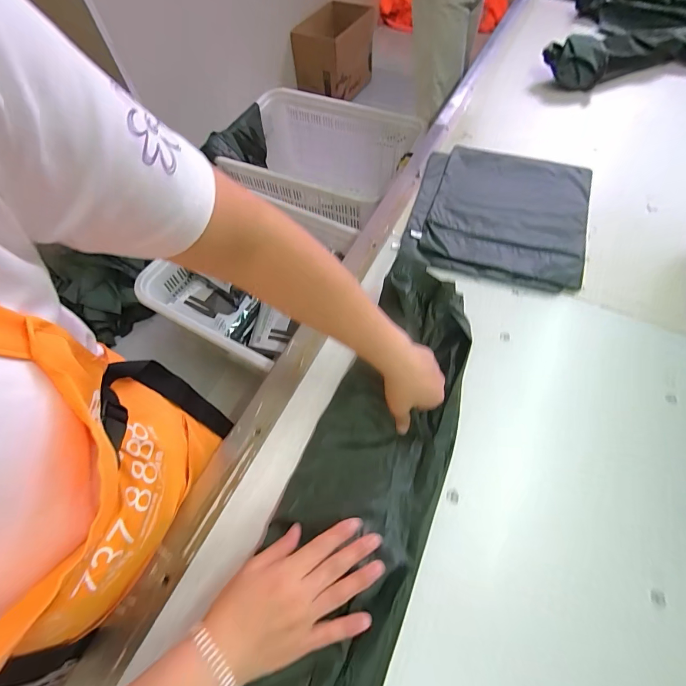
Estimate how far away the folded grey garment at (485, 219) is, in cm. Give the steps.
Opposite edges: (414, 202), (586, 236)
True size ≈ 32.6 cm
Size in pixels = √((586 − 414)² + (236 − 202)²) = 175 px
Focal length ≈ 350 px
Depth = focal length × true size / size in pixels = 350 × 32.6 / 175 = 65.2 cm
